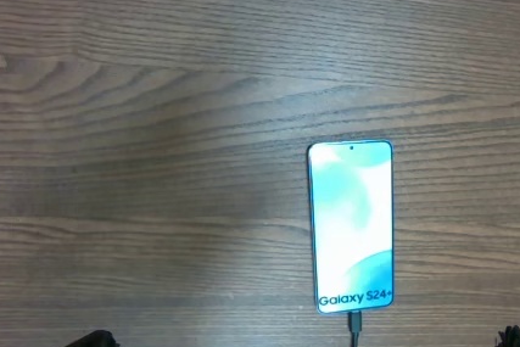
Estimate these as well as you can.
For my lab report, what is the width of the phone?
7.4 centimeters

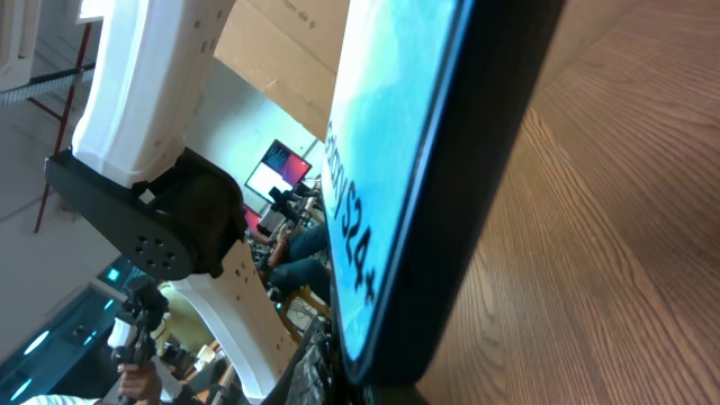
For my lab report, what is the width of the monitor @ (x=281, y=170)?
32.8 centimeters

